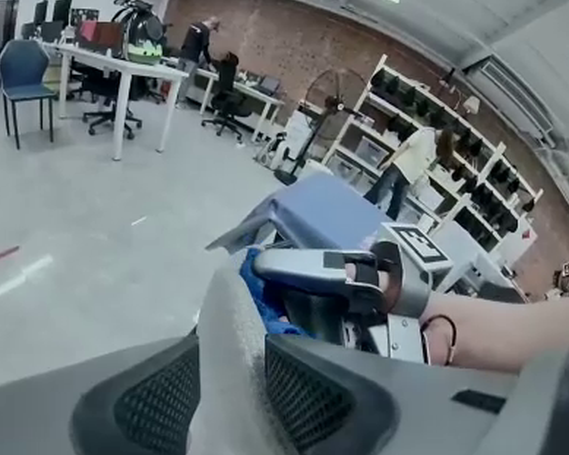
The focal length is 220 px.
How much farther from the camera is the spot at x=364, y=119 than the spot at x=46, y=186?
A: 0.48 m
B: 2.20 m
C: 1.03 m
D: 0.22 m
B
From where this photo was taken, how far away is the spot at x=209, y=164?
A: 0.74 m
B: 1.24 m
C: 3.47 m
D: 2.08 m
D
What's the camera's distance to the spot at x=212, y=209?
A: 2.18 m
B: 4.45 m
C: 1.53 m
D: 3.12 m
C
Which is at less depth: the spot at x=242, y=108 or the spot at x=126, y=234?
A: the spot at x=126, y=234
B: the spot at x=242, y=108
A
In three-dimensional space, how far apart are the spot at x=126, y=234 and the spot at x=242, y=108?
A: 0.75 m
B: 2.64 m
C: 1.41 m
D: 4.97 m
B
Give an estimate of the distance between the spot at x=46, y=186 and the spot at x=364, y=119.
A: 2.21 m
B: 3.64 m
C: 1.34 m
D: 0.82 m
B
